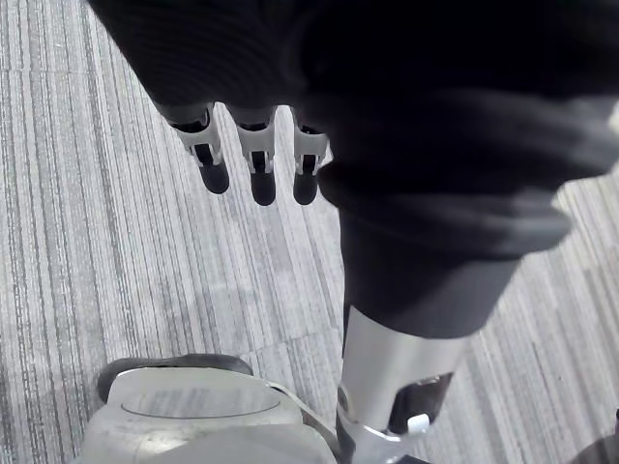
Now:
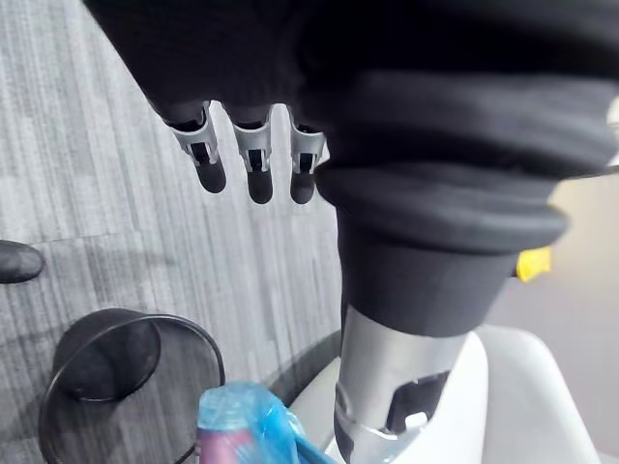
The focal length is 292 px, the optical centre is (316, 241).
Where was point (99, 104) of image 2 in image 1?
hidden
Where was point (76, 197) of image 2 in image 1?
[285, 297]
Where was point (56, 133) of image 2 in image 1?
[266, 232]
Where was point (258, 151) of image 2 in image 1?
on the gripper
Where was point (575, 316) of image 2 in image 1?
out of view
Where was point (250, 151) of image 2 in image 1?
on the gripper
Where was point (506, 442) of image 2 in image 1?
out of view
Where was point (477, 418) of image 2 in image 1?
out of view
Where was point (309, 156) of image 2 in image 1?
on the gripper
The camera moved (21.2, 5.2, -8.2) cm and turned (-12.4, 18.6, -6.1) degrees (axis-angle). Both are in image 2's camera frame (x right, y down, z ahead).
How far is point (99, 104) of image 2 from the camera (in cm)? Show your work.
Match in image 1: hidden, so can't triangulate
Depth by eye ≈ 51.0 cm
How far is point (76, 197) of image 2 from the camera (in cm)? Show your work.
Match in image 1: (285, 297)
Lens distortion: small
With the camera's turn undone = (285, 297) rotated by (12.4, -18.6, 6.1) degrees = (180, 226)
Disparity in x = 180 − 76 = 104 px
Pixels from centre = 180 − 316 = -136 px
Depth = (focal length × move right − pixels from centre × move ahead) ÷ disparity = (292 × 21.2 − (-136) × (-8.2)) ÷ 104 = (6190.4 − 1115.2) ÷ 104 = 5075.2 ÷ 104 = 48.8 cm
